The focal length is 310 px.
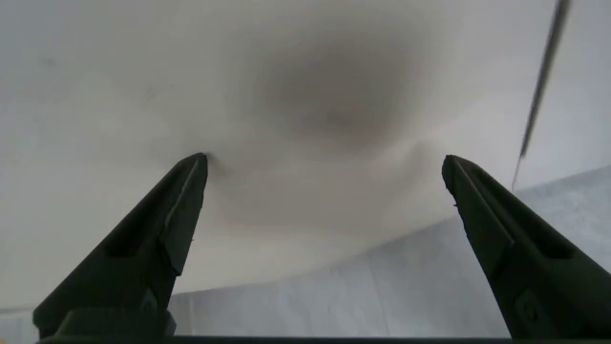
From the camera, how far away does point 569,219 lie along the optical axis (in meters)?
0.478

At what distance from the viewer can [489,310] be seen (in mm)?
512

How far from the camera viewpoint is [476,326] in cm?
51.5
